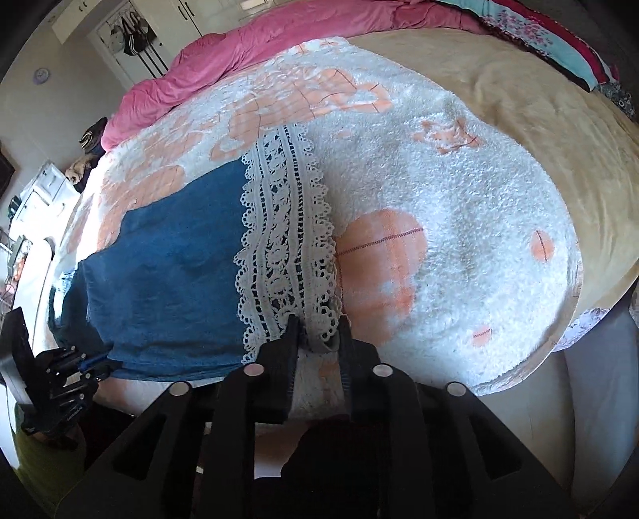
pixel x=268, y=182 range from camera:
18.9 centimeters
pixel x=343, y=100 vs pixel x=213, y=124 farther:
pixel x=213, y=124
estimated depth of pixel x=397, y=155:
18.1 centimeters
